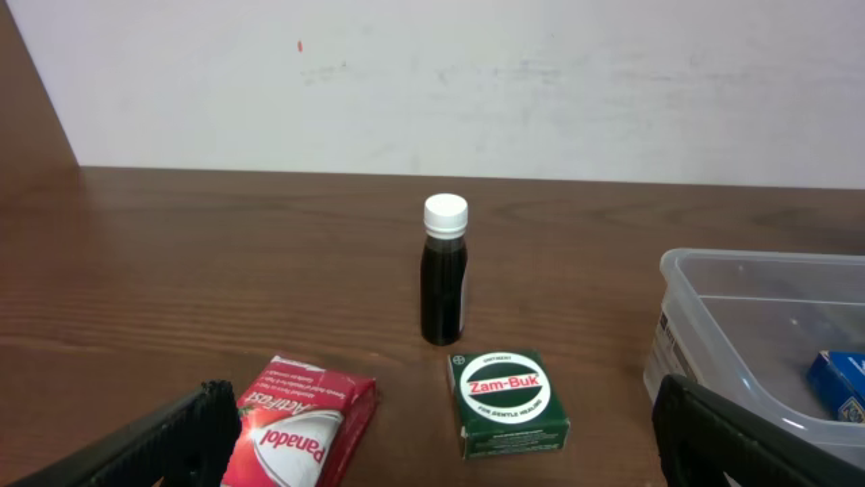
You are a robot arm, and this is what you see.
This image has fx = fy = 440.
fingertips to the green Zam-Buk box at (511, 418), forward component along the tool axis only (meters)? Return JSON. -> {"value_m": 0.116}
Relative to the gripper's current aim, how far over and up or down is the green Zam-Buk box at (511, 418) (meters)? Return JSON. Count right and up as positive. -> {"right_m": 0.045, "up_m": -0.133}
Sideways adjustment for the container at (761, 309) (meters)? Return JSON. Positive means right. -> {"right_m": 0.214}
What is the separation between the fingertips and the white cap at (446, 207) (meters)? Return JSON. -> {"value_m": 0.205}
